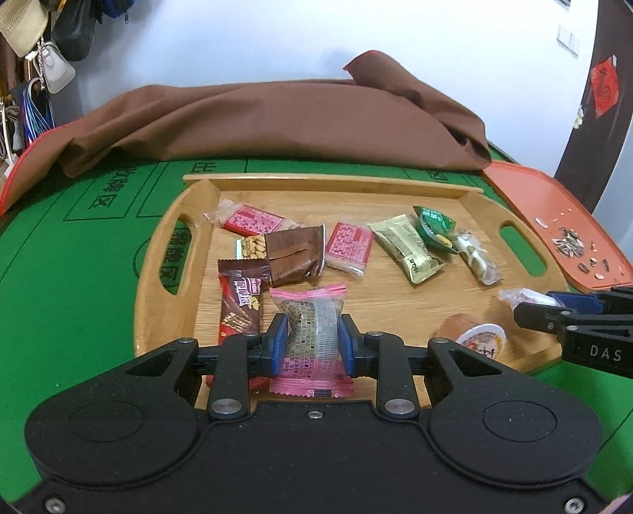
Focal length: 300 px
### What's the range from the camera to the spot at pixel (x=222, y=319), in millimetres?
172 millimetres

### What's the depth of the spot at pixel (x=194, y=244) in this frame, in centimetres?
23.0 centimetres

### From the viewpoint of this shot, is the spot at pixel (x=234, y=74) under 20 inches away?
nope

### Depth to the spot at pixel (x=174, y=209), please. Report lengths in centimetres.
22.5 centimetres

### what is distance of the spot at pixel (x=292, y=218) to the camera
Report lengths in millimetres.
283 millimetres

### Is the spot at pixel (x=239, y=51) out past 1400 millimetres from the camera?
nope

